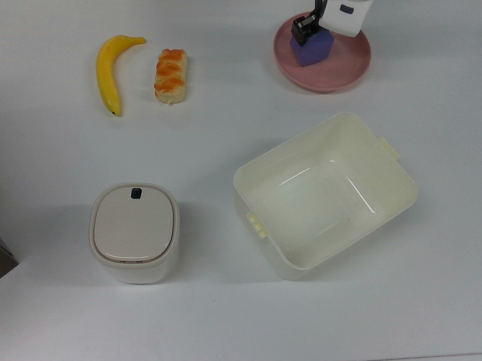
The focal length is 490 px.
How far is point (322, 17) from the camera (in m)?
0.769
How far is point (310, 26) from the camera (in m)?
0.910
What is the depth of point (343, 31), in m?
0.772
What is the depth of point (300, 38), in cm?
91.1
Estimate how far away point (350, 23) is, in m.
0.767
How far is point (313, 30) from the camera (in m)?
0.907
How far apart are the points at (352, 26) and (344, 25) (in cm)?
1.2
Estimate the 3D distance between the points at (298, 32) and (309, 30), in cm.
4.1
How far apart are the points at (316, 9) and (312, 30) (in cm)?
6.3
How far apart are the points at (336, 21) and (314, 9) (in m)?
0.102
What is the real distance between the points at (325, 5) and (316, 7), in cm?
8.4
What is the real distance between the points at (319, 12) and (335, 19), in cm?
9.0
